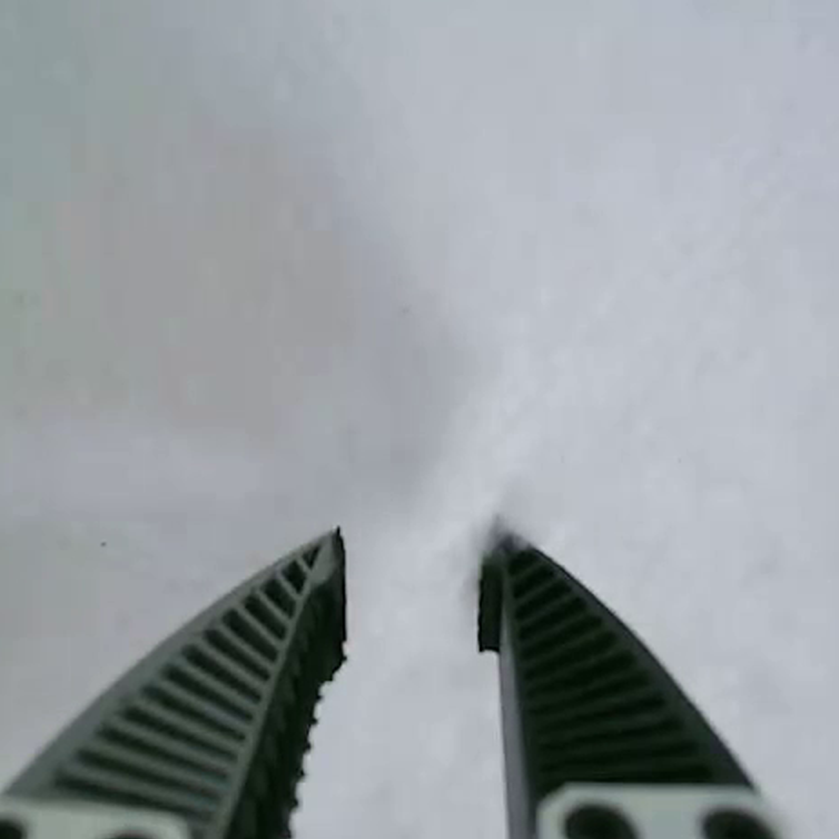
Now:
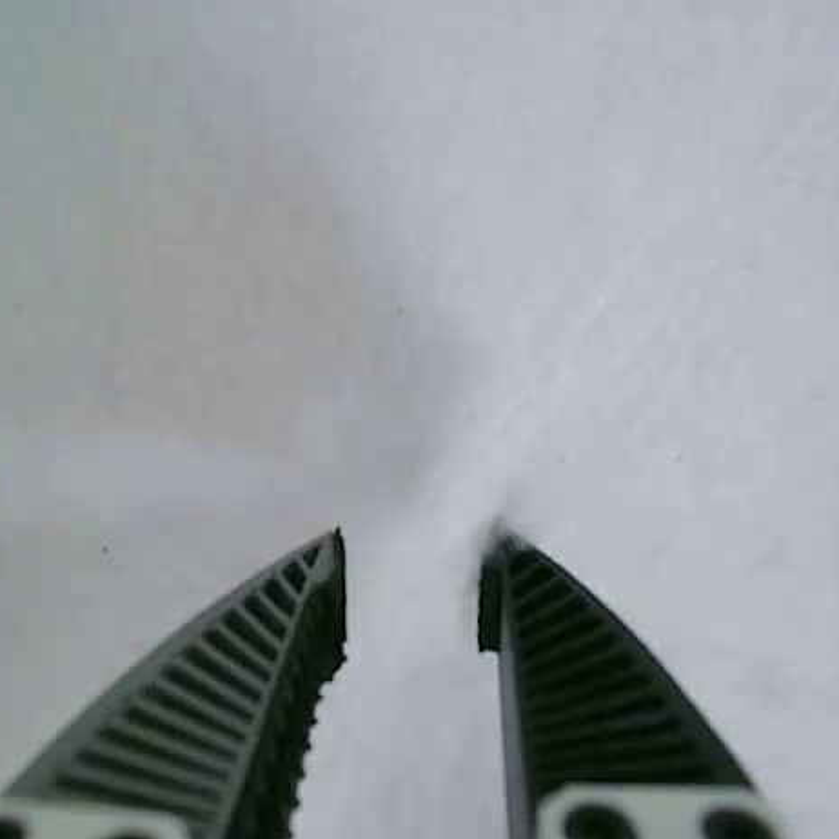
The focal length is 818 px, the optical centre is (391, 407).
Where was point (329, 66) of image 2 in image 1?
[333, 67]
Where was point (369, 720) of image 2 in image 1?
[368, 720]
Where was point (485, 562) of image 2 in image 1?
[485, 562]
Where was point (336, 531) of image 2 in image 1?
[336, 531]
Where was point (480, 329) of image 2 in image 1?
[481, 330]
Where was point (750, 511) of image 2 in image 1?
[749, 513]
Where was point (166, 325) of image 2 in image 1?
[168, 324]
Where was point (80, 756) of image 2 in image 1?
on the gripper
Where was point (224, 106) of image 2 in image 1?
[228, 106]
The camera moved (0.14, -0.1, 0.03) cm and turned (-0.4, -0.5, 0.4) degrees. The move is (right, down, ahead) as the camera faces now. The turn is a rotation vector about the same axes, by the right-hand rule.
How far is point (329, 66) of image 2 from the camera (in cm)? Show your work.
In image 1: (333, 67)
Lens distortion: small
Without the rotation = (333, 67) rotated by (0.4, 0.5, -0.4) degrees = (338, 61)
Disparity in x = 338 − 329 = 9 px, too small to triangulate
Depth ≈ 14.3 cm
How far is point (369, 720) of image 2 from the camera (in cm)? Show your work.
In image 1: (368, 720)
Lens distortion: small
Without the rotation = (368, 720) rotated by (0.4, 0.5, -0.4) degrees = (377, 714)
Disparity in x = 377 − 369 = 8 px, too small to triangulate
Depth ≈ 14.8 cm
